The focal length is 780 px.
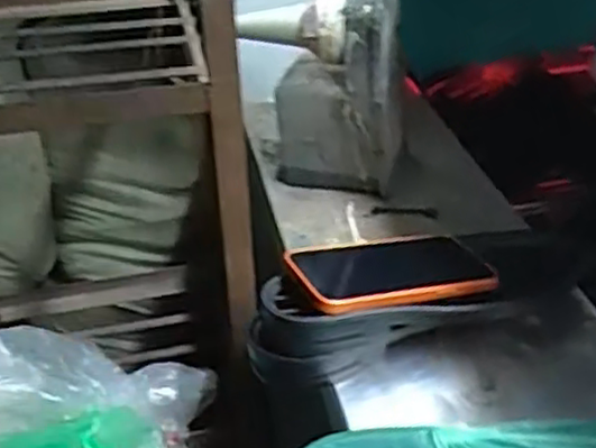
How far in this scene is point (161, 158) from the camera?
112.3 cm

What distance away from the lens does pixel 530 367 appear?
2.004 ft

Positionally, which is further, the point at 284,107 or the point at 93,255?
the point at 93,255

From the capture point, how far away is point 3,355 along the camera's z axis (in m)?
0.823

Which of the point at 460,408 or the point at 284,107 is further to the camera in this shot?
the point at 284,107

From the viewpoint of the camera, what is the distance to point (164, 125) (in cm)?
105.2

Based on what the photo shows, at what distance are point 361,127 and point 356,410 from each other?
0.288 meters

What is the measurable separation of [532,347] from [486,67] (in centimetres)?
62.5

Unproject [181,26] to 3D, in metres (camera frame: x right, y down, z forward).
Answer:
(-0.120, -0.203, 0.808)

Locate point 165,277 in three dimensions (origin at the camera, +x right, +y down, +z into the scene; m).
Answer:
(-0.183, 0.074, 1.103)

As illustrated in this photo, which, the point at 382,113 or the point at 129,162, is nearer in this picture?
the point at 382,113

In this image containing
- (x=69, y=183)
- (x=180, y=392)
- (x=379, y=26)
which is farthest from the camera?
(x=69, y=183)

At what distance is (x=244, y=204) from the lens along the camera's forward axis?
0.665 m

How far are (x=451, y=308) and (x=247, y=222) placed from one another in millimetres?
186

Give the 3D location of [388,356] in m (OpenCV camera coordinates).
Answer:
(0.071, 0.103, 0.610)

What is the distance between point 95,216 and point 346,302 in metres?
0.708

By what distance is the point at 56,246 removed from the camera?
1.258 metres

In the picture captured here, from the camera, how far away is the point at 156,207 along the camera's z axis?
1.168 meters

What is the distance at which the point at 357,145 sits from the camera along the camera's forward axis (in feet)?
2.576

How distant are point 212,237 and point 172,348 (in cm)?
23.6

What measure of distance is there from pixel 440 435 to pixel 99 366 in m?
0.490

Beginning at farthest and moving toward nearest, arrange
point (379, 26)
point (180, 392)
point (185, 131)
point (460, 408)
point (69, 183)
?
point (69, 183)
point (185, 131)
point (180, 392)
point (379, 26)
point (460, 408)

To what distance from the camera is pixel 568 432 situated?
478 mm
